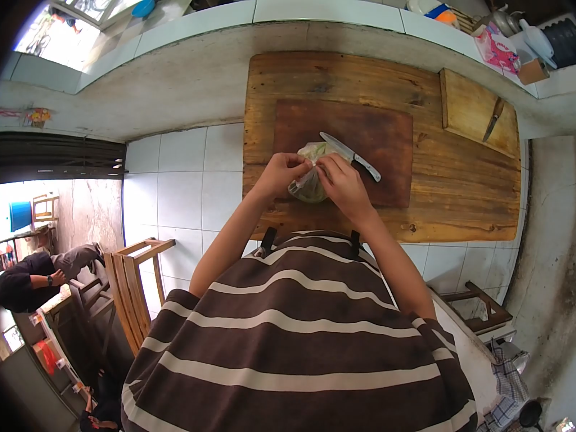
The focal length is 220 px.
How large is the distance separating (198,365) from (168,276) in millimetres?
1700

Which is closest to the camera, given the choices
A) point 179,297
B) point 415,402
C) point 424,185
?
point 415,402

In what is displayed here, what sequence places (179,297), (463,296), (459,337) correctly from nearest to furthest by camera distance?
(179,297), (459,337), (463,296)

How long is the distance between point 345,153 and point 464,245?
1.531 meters

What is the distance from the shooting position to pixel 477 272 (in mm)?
1437

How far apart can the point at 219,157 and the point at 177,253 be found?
0.796 meters

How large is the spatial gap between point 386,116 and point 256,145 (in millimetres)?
385

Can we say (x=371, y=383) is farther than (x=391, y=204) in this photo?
No

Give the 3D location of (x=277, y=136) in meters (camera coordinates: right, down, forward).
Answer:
(-0.033, -0.223, 0.592)

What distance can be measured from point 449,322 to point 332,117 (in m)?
1.269

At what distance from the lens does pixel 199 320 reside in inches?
9.88

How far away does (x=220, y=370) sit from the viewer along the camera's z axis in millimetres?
171

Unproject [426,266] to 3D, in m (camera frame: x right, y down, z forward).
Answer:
(1.051, 0.383, 1.425)

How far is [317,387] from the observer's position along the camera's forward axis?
0.521 feet

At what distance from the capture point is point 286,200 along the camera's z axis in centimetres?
62.5

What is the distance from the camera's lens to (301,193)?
54.3 centimetres

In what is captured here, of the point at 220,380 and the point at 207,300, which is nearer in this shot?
the point at 220,380

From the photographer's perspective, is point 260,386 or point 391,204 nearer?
point 260,386

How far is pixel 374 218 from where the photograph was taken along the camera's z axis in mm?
402

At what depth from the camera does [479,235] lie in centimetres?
60.6

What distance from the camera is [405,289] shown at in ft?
1.137

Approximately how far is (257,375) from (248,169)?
1.767ft

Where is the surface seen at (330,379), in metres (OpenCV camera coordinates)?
(0.038, 0.156, 0.167)
